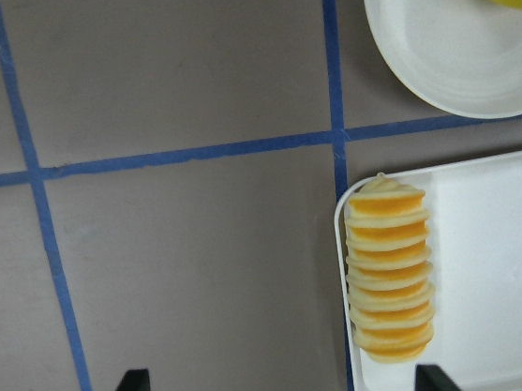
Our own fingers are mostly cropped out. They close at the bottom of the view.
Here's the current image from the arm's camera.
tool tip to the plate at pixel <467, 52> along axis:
18.7 cm
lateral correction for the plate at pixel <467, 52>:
right
